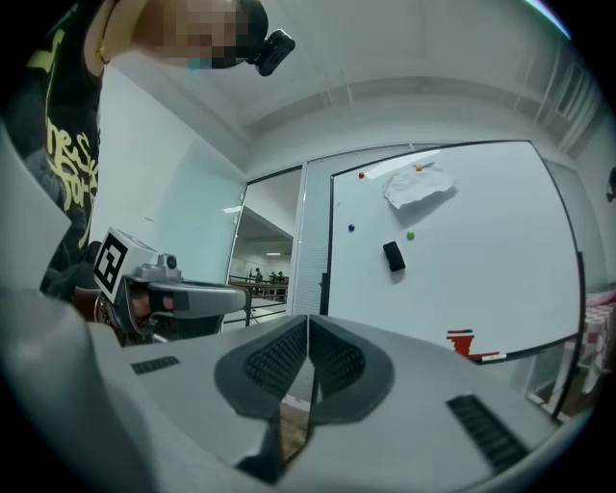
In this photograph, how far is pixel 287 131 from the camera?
6.865 feet

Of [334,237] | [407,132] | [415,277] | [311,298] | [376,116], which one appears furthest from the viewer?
[376,116]

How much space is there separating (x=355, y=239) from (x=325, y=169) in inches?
43.51

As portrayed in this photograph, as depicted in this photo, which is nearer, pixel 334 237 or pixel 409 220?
pixel 409 220

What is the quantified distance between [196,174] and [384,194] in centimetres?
176.1

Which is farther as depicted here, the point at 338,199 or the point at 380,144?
the point at 380,144

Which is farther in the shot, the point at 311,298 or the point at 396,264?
the point at 311,298

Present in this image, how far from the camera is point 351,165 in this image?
1323mm

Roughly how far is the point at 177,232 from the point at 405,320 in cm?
174.3

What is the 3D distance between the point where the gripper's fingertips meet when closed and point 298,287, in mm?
1056

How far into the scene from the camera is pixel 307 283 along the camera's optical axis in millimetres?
1102

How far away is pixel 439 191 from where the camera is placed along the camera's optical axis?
47.4 centimetres

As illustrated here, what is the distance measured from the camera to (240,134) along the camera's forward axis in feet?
7.089

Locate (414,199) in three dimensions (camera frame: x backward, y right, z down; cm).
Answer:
(-47.8, 41.1, -17.5)

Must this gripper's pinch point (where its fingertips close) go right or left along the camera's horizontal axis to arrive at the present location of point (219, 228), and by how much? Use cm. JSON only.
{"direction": "left", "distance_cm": 101.3}

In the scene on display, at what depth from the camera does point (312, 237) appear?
4.011 ft

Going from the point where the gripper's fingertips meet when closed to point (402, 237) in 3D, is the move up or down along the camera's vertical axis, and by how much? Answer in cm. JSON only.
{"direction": "up", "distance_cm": 8.3}

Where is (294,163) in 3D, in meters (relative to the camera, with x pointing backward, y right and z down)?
(-1.677, -0.177, -1.022)

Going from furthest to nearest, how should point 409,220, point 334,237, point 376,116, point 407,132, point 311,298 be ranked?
point 376,116 → point 407,132 → point 311,298 → point 334,237 → point 409,220

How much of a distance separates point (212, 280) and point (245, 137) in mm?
2602

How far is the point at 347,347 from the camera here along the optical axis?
0.064 meters

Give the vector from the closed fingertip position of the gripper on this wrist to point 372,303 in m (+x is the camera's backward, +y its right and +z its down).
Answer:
(-0.396, 0.248, 0.170)

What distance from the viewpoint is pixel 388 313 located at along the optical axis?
1.501ft

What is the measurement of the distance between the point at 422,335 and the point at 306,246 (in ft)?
3.207

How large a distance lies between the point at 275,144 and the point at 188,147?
4.375ft

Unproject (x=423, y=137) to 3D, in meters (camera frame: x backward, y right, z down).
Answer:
(-1.127, 1.256, -1.179)

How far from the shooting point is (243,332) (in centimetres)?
7.4
